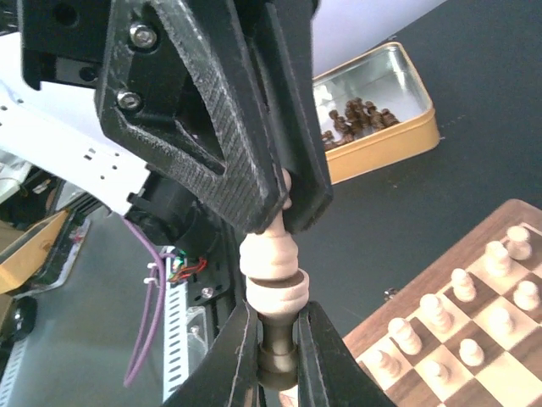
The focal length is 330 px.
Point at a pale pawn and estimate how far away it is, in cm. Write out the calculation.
Pixel: (461, 280)
Edges: (453, 287), (473, 282)
Apparent span = √((473 − 453)² + (287 − 282)²) = 21 px
Actual span ≈ 1.6 cm
Distance = focal length × actual span / apparent span = 330 × 1.6 / 21 = 25.1 cm
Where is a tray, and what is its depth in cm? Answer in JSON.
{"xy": [383, 76], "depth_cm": 52.3}
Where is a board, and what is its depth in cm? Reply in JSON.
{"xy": [506, 381], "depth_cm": 23.3}
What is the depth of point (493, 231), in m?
0.295
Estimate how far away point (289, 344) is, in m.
0.087
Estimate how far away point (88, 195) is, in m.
0.826
